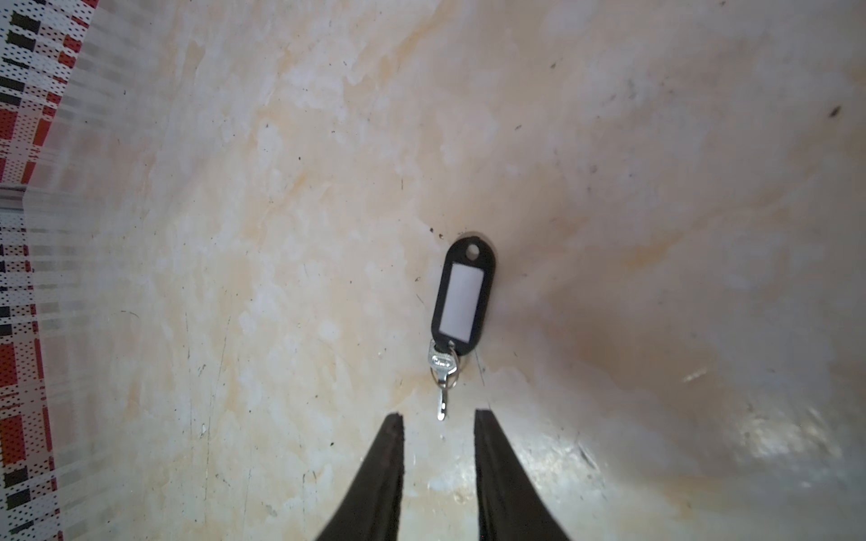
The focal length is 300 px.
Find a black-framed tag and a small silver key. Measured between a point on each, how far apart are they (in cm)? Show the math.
Black-framed tag: pixel (470, 258), depth ≈ 12.9 cm
Small silver key: pixel (443, 361), depth ≈ 13.6 cm
Difference in the image plane ≈ 4.5 cm
Depth difference = 13.6 - 12.9 = 0.7 cm
Straight-line distance = √(difference in the image plane² + depth difference²) = √(4.5² + 0.7²) = 4.6 cm
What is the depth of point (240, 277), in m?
0.21
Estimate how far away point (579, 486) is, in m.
0.11
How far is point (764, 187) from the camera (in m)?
0.09
